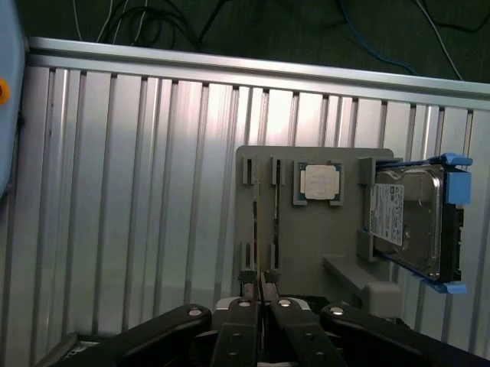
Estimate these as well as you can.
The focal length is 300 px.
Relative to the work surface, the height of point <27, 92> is 0.0 cm.
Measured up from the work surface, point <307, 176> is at 2.3 cm.
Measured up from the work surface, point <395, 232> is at 9.3 cm.
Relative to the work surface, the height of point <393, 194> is 8.8 cm.
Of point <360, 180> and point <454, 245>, point <360, 180> is lower.
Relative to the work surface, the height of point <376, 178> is 4.7 cm.
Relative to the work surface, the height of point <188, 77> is 0.0 cm.
